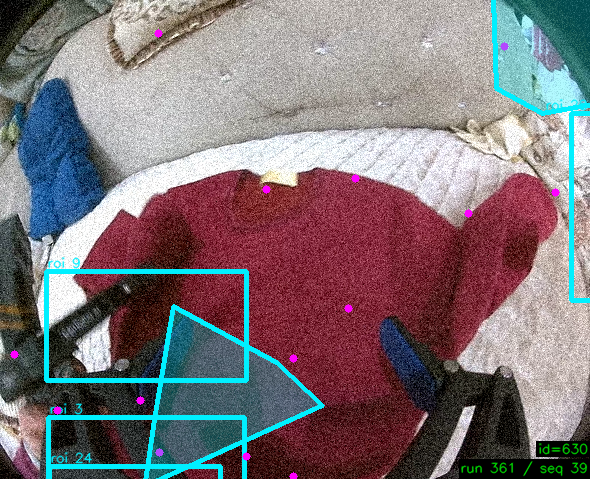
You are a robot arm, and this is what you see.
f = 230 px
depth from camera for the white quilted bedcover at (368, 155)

266 millimeters.

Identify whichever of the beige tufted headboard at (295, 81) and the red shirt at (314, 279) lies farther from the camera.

The beige tufted headboard.

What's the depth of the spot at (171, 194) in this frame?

293 millimeters.

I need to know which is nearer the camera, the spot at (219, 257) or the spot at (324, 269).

The spot at (324, 269).

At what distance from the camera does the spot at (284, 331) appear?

169 millimeters.

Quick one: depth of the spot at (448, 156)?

235 millimeters.

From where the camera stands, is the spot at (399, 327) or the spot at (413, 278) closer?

The spot at (399, 327).

